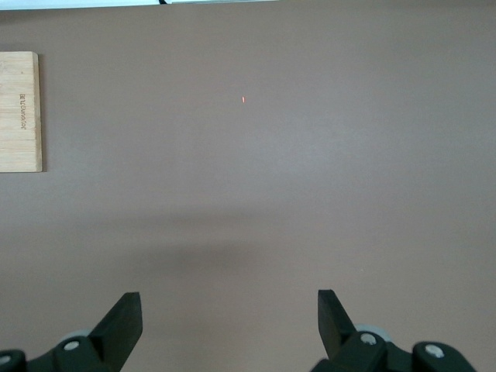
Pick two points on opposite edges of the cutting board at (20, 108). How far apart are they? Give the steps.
True size ≈ 23.5 cm
Edges: (20, 52), (20, 171)
Size in pixels = 171 − 52 = 119 px
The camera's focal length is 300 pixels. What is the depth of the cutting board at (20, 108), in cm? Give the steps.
Depth = focal length × true size ÷ size in pixels = 300 × 23.5 ÷ 119 = 59.2 cm
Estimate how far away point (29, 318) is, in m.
0.627
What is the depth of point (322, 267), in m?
0.605
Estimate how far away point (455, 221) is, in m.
0.593
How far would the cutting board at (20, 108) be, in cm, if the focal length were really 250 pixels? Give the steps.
Depth = focal length × true size ÷ size in pixels = 250 × 23.5 ÷ 119 = 49.4 cm
